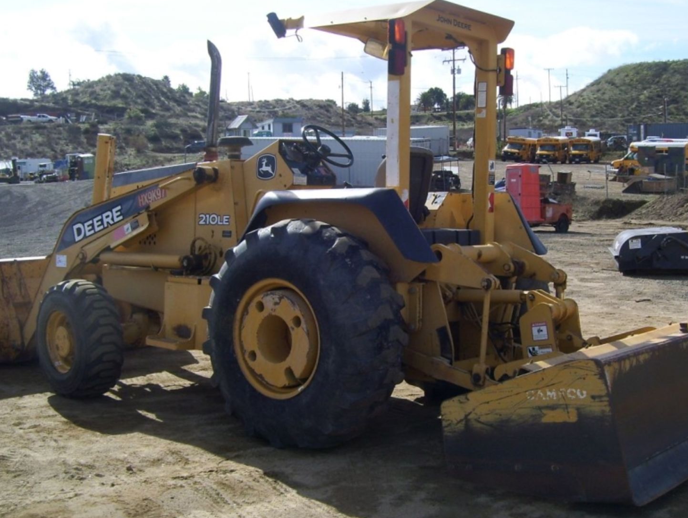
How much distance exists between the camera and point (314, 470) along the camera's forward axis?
488 centimetres

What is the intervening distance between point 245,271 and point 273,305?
31 cm

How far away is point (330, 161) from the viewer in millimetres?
6635

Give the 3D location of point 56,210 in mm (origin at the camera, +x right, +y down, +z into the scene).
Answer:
(-11248, -1904, 33704)

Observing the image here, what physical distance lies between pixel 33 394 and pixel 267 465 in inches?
116

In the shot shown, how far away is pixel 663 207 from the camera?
2870 cm

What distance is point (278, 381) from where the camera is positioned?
518 centimetres

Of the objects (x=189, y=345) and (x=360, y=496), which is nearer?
(x=360, y=496)

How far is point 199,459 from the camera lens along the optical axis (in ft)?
16.9

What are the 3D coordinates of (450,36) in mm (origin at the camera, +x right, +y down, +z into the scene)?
(743, -1555, 5946)

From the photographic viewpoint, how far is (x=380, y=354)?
15.4 feet

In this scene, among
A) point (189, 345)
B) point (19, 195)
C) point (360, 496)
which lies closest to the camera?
point (360, 496)

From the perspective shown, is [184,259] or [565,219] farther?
[565,219]

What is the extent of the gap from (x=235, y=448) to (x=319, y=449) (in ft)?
1.94

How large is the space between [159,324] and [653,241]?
390 inches

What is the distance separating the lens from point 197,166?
6.89 metres

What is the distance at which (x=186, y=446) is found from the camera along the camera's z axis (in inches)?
216

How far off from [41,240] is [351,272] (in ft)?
65.9

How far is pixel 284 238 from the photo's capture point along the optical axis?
16.7 ft

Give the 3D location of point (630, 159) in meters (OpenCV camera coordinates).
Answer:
(16.65, -5.80, 49.18)

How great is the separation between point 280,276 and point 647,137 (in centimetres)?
6462

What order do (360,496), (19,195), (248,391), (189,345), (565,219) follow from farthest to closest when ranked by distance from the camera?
(19,195) → (565,219) → (189,345) → (248,391) → (360,496)

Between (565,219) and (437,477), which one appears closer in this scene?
(437,477)
